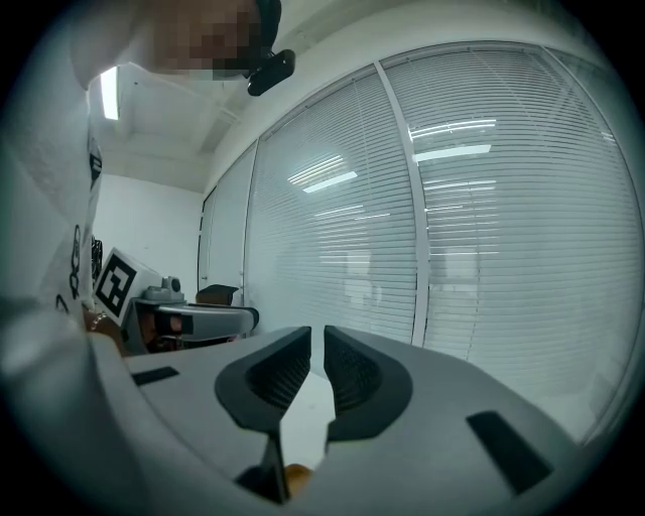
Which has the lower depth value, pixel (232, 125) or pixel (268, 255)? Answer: Pixel (268, 255)
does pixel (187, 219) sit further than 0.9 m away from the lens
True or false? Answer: True
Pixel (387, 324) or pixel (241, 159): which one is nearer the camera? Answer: Pixel (387, 324)
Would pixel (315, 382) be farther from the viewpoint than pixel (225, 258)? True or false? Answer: False
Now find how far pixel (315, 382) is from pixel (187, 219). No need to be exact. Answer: 3.1 m
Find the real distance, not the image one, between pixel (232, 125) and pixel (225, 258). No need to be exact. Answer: 2.3 m
